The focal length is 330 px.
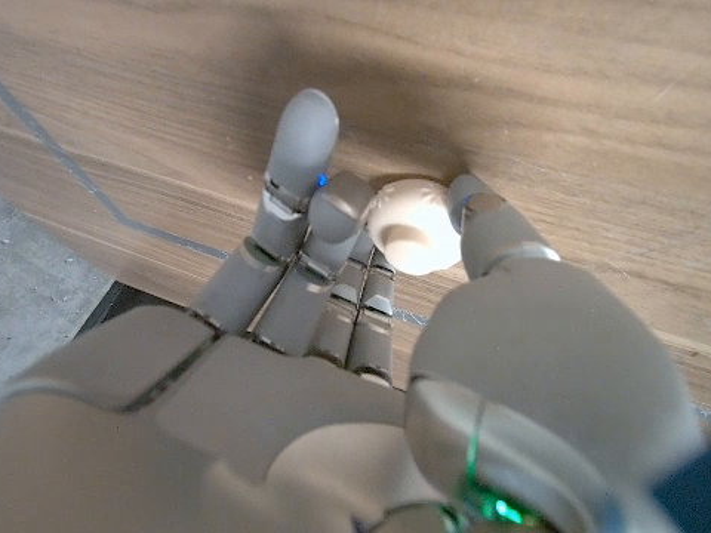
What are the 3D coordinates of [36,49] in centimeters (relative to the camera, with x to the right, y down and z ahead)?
(-12.9, -8.1, 13.5)

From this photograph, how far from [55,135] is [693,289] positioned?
0.30m

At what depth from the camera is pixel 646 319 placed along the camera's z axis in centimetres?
13.9

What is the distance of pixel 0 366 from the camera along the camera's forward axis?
0.44 meters

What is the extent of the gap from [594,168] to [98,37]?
0.564 feet

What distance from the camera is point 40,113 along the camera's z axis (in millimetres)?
166

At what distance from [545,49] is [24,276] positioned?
2.012 feet

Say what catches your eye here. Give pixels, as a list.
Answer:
- white cap (412, 227)

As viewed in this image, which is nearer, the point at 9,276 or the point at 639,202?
the point at 639,202

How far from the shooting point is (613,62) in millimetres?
79

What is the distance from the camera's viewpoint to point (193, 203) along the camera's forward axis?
0.18 m

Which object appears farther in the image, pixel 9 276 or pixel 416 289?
pixel 9 276

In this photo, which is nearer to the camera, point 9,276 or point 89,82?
point 89,82

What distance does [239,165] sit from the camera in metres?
0.15

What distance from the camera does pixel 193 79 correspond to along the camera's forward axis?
121mm

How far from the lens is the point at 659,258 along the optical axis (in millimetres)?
115

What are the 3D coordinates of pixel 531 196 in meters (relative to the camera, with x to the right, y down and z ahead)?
(0.059, -0.022, 0.113)

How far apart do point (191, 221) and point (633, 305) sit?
22.4 cm
